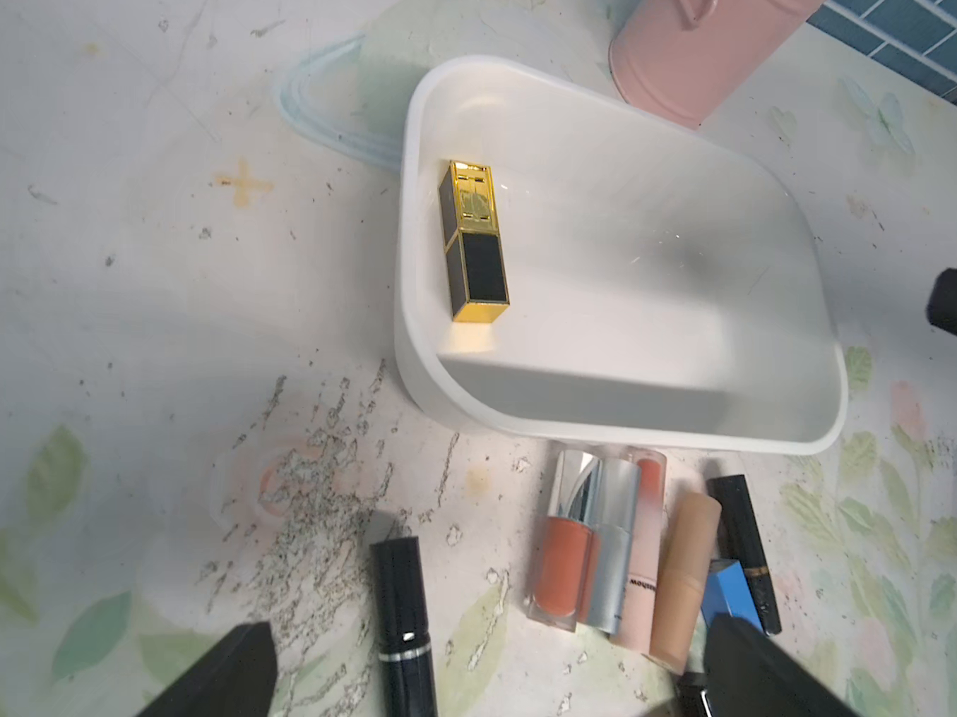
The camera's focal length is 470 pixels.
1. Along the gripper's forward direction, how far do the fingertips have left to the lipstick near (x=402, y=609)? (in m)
0.061 m.
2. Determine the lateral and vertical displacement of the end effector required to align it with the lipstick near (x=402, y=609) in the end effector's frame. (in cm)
In the gripper's own frame, pointing the fingers straight at the lipstick near (x=402, y=609) calls for a shift of 3.3 cm left and 7.6 cm down.
